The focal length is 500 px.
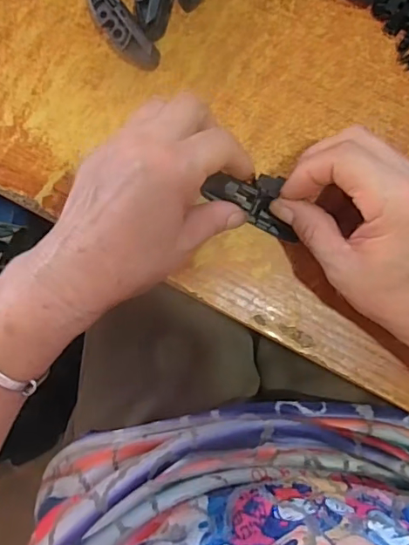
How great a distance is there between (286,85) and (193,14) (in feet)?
0.269

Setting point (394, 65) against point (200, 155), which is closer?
point (200, 155)

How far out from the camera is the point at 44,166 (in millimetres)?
330

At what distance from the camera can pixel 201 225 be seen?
292 mm

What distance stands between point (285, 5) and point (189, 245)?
0.193m

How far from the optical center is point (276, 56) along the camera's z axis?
0.339 metres

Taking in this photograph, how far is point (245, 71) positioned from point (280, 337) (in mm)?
184

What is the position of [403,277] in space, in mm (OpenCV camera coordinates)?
(102, 2, 254)

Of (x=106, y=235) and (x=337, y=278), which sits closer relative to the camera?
(x=106, y=235)

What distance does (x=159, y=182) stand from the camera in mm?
253

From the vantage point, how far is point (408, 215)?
0.802 feet

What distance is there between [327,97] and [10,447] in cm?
78.9

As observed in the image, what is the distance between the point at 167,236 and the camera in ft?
0.862

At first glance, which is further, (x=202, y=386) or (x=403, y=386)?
(x=202, y=386)

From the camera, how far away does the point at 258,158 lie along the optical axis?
0.337 metres

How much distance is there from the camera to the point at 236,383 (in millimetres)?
441

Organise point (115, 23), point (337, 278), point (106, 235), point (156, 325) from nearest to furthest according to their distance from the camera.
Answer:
point (106, 235)
point (337, 278)
point (115, 23)
point (156, 325)

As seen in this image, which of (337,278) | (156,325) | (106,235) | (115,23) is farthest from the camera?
(156,325)

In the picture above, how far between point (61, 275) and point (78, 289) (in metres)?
0.011

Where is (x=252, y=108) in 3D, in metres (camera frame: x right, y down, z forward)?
(0.033, -0.113, 0.336)

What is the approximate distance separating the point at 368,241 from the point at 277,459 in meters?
0.176

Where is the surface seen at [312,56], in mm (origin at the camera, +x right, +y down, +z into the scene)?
(75, -151, 339)

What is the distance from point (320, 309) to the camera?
333 millimetres
